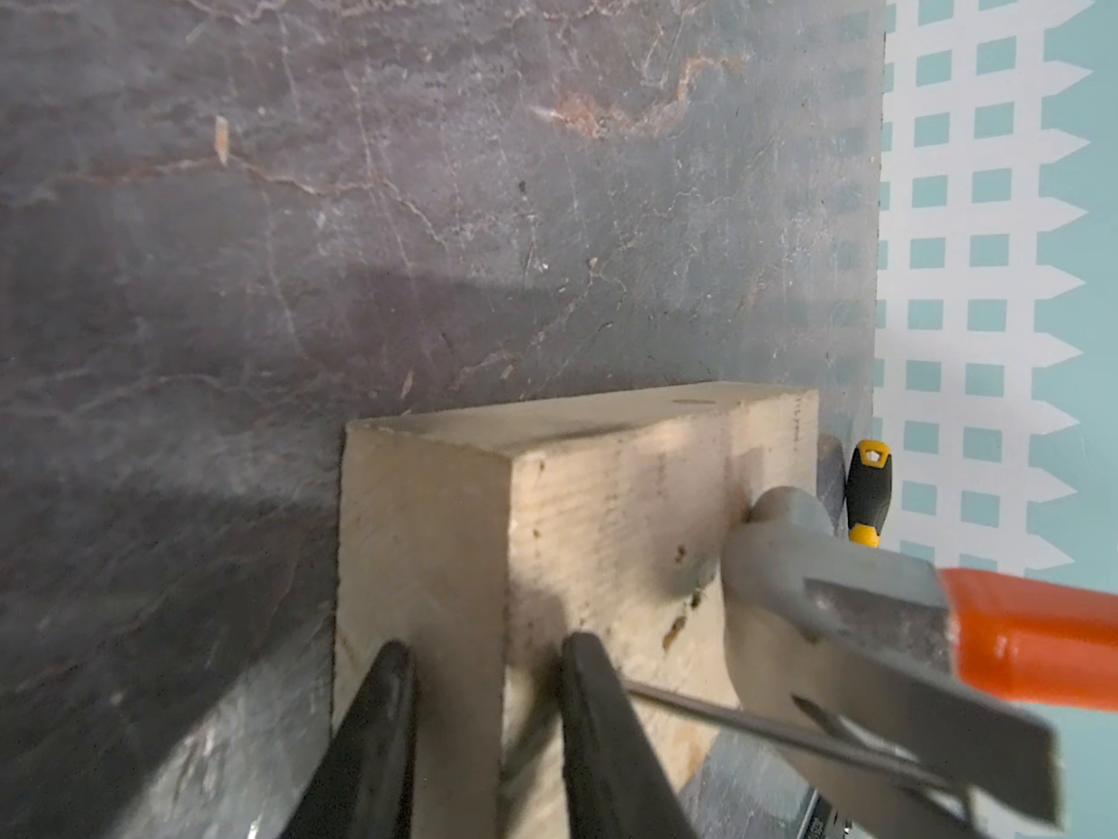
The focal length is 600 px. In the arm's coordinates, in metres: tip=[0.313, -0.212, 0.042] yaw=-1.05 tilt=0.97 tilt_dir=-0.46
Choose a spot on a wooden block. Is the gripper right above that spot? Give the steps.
Wooden block: pixel (533, 519)
Spot straight below the gripper: (484, 674)
Offset right in the image ~ -0.001 m
Offset up in the image ~ 0.025 m
Image right, in the arm's axes = (cos(yaw), sin(yaw)) = (cos(-1.05), sin(-1.05)) = (0.498, -0.867)
Image up, in the arm's axes = (-sin(yaw), cos(yaw)) = (0.867, 0.498)
Move = offset right * image right + offset up * image up = -0.001 * (0.498, -0.867) + 0.025 * (0.867, 0.498) = (0.021, 0.013) m
New position = tip + move = (0.313, -0.212) + (0.021, 0.013) = (0.334, -0.199) m
Length of the move = sqrt(0.021**2 + 0.013**2) = 0.025 m
Lined up (within 0.02 m)? 0.025 >= 0.02, so no
